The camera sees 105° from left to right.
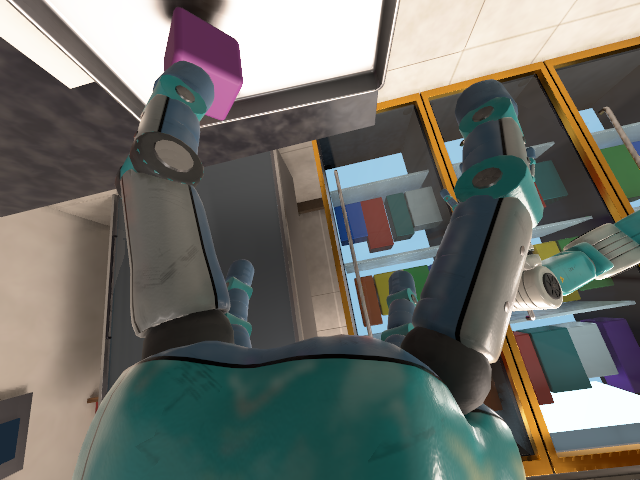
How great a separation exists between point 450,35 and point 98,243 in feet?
12.16

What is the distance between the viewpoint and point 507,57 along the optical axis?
1.62m

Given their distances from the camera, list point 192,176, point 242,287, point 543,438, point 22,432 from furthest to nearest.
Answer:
point 22,432, point 543,438, point 242,287, point 192,176

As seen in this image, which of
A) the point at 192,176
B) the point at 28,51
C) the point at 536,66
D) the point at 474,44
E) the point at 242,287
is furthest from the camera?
the point at 536,66

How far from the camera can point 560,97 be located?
5.296 feet

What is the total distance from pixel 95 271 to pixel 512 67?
4179mm

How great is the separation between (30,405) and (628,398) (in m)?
4.03

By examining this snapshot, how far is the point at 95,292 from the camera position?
2619mm

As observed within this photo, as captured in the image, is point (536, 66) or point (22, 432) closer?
point (536, 66)

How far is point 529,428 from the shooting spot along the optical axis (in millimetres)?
1217

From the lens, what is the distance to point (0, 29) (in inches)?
12.68

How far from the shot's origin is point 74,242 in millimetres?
2516

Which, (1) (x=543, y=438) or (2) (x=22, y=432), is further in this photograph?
(2) (x=22, y=432)

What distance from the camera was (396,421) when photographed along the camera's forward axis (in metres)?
0.03

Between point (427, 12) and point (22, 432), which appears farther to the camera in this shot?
point (22, 432)

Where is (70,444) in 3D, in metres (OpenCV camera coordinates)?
(-2.183, 1.789, 2.153)

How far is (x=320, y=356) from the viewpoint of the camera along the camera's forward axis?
0.03 metres

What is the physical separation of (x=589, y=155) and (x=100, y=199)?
3.87 m

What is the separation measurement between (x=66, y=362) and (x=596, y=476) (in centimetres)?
477.5

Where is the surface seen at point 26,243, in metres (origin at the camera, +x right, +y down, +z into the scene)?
(-2.546, 0.030, 2.135)

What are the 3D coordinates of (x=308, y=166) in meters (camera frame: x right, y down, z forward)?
(-0.114, -0.730, 2.445)

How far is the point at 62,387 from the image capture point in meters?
2.18

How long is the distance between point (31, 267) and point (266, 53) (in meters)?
3.02
